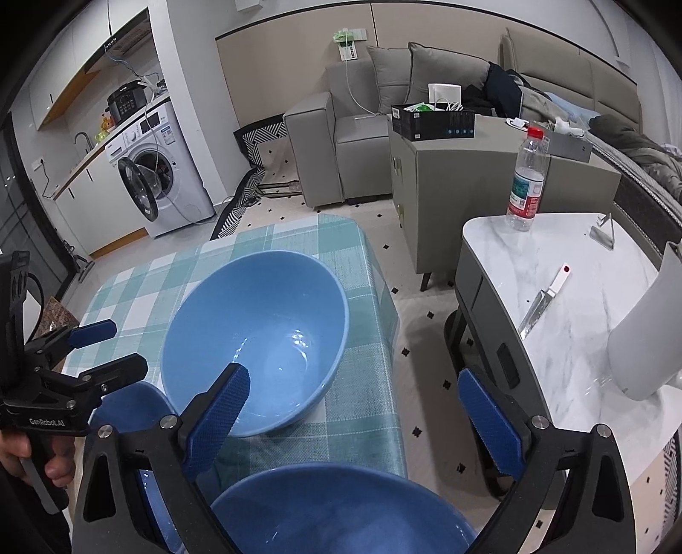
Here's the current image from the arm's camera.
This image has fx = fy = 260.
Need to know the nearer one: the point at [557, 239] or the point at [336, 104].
point at [557, 239]

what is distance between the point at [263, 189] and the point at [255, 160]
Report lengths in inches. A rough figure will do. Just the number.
14

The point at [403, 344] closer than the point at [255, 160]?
yes

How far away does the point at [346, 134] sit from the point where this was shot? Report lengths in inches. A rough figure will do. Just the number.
40

